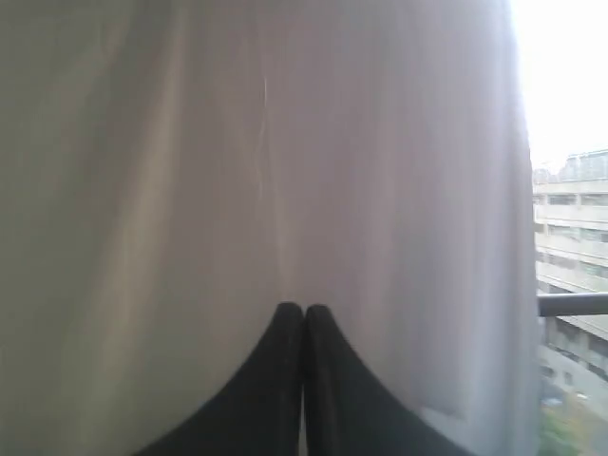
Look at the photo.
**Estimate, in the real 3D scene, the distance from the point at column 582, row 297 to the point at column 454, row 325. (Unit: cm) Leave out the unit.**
47

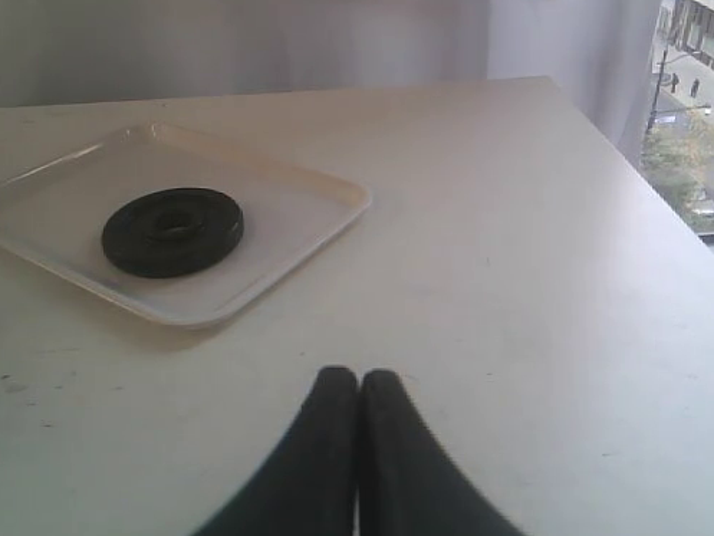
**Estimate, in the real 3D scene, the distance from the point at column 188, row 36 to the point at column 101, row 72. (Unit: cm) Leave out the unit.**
10

